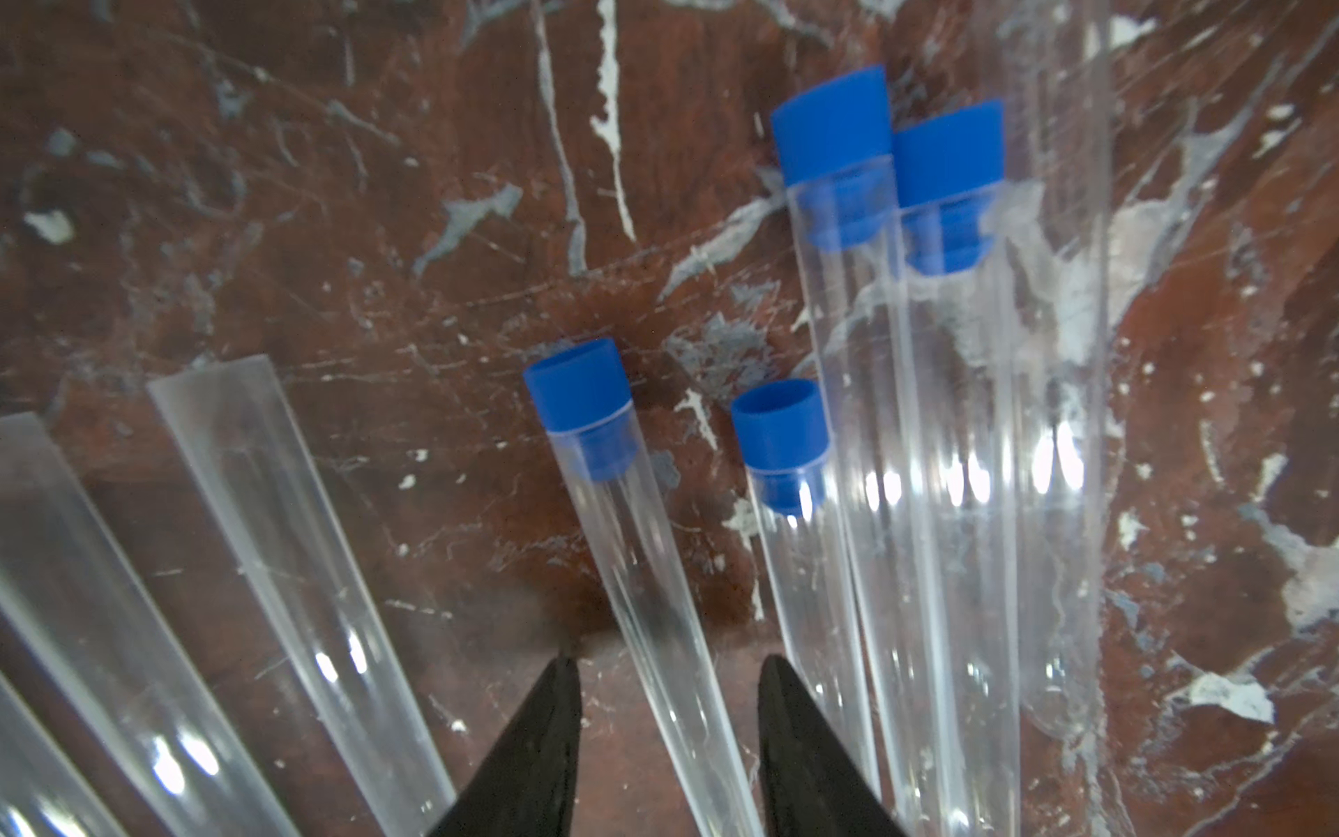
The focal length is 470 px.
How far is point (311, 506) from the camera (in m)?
0.090
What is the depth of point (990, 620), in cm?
10.2
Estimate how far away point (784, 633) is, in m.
0.102
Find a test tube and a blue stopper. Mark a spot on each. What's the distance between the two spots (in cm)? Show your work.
Test tube: at (579, 381), depth ≈ 7.2 cm
Blue stopper: at (778, 416), depth ≈ 7.6 cm
Difference across the image ≈ 3.2 cm
Depth difference = 7.6 - 7.2 = 0.4 cm
Distance = sqrt(difference across the image^2 + depth difference^2) = sqrt(3.2^2 + 0.4^2) = 3.2 cm
